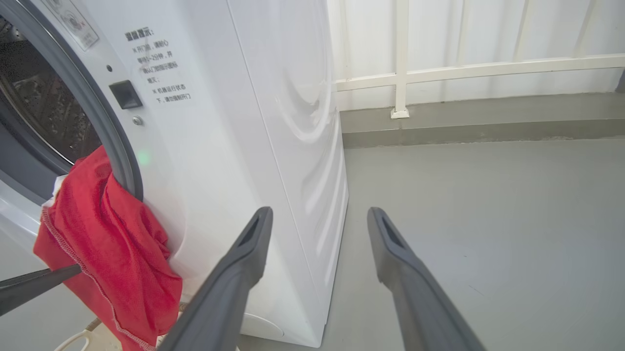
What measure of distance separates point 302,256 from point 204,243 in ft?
0.397

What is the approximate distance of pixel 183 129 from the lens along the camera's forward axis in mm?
174

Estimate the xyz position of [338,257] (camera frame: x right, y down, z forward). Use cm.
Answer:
(6.0, 18.4, 55.9)

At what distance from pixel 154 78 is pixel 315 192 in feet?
0.856

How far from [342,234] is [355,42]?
2.174 feet

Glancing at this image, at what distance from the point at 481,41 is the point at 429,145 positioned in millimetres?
376

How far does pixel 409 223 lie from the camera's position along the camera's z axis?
61.3cm

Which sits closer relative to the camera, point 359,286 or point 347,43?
point 359,286

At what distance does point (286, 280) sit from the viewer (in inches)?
10.68

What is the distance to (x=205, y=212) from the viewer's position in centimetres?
22.8

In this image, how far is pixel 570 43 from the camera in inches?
28.15

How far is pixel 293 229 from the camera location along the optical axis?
28.6cm

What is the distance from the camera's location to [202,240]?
257 millimetres

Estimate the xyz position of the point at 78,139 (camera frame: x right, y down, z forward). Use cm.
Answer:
(-42.7, -7.4, 41.6)

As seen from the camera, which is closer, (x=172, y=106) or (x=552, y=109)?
(x=172, y=106)

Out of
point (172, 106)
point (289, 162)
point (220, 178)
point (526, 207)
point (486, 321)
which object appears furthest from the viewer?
point (526, 207)

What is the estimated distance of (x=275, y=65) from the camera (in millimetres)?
233

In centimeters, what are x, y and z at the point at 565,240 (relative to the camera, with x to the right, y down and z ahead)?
(54.3, 13.1, 49.1)

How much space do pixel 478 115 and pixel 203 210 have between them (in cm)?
97.0

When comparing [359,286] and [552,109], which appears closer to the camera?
[359,286]

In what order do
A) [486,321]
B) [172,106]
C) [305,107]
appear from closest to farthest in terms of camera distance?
[172,106] → [305,107] → [486,321]

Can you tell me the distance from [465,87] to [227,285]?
1112 mm

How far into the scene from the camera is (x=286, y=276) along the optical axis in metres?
0.268
